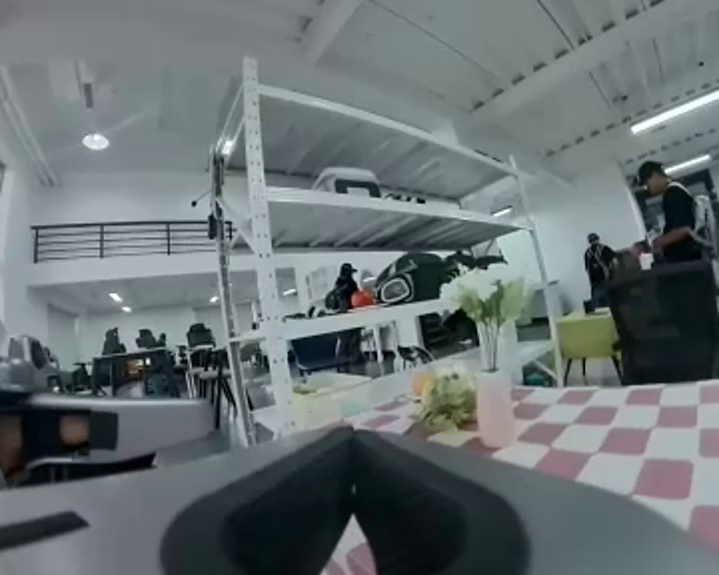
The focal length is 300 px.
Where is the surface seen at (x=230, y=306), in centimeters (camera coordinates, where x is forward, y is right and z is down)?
(130.2, -58.3, 8.7)

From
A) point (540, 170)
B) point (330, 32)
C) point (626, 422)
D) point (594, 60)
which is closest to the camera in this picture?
point (626, 422)

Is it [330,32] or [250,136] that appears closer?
[250,136]

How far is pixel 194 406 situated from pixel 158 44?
7.422 ft

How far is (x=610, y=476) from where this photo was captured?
27.0 centimetres

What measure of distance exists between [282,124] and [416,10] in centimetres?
141.9

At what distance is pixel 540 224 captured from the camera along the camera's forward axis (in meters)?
4.86

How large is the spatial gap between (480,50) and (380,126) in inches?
64.91

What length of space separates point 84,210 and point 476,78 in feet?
22.94

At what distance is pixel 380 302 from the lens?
4.979 feet

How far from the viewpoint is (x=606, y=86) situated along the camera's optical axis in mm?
2316

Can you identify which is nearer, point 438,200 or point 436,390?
point 436,390

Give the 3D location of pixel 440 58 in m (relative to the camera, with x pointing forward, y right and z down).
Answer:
(2.042, 0.652, -1.847)

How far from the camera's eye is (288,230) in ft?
4.30

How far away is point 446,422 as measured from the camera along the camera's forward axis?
54.5 centimetres

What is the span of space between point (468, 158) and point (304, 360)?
1.99m

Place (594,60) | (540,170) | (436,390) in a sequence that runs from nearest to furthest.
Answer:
(436,390) → (594,60) → (540,170)

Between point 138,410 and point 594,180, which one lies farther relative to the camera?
point 594,180

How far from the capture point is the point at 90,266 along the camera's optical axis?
4935mm

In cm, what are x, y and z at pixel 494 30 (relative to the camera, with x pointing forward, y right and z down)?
(175.7, 102.2, -194.8)

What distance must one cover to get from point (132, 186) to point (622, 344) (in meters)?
7.57

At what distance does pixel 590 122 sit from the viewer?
3035mm

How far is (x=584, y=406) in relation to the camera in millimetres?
481
